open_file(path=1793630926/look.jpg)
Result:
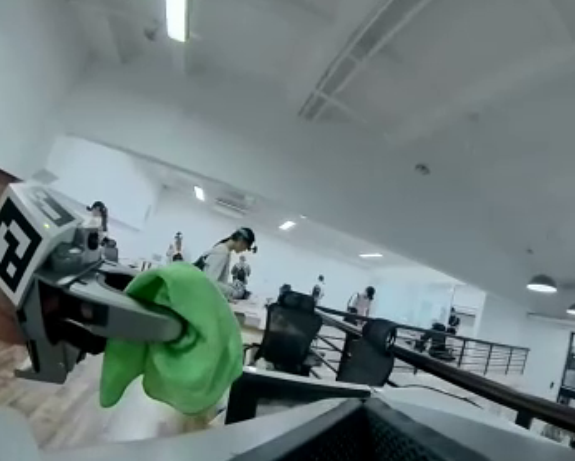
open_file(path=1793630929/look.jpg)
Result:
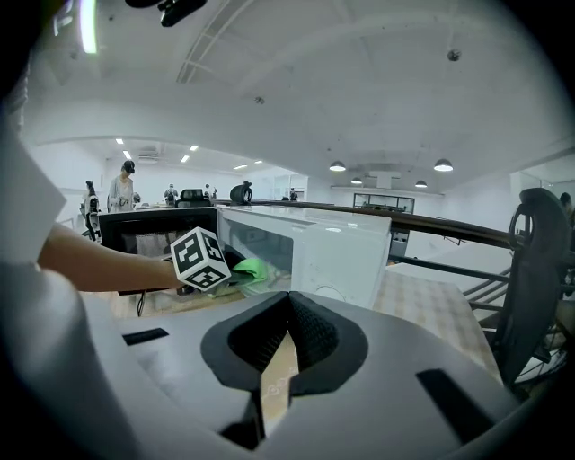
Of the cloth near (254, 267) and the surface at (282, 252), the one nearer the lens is the cloth near (254, 267).
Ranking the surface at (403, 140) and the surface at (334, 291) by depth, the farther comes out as the surface at (403, 140).
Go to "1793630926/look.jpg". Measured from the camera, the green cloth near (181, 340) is 0.210m away.
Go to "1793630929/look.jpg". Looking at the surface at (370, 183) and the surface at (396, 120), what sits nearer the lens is the surface at (396, 120).
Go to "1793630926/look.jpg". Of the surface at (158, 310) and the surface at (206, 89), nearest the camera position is the surface at (158, 310).
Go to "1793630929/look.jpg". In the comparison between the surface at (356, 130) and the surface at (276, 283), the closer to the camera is the surface at (276, 283).
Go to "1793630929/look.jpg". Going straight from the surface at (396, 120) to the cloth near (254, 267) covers 4.263m.
